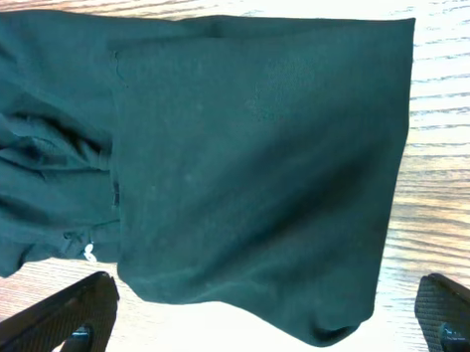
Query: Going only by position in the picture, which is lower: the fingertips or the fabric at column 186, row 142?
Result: The fingertips.
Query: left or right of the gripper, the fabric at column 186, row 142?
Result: Left.
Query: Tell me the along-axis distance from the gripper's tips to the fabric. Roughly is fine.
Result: Roughly 5 in.
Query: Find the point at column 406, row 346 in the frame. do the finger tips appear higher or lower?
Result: Higher.
